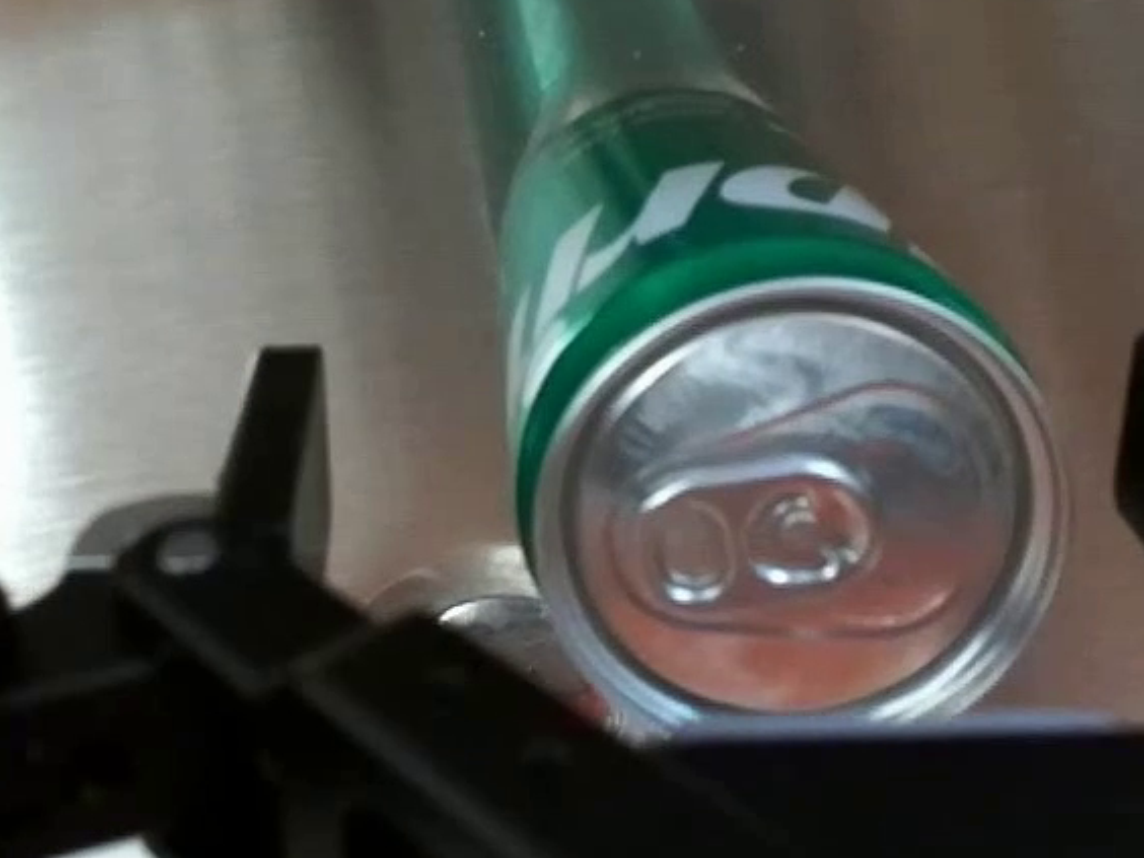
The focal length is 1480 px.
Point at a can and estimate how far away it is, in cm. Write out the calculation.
Location: (788, 485)
Endpoints: (512, 427), (1031, 382)
Apparent size = √((1031 - 512)² + (427 - 382)²) = 521 px
True size ≈ 5.2 cm
Depth = focal length · true size / apparent size = 1480 · 5.2 / 521 = 14.8 cm
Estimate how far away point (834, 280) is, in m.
0.144
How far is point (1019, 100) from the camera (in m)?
0.229
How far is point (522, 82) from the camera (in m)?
0.232
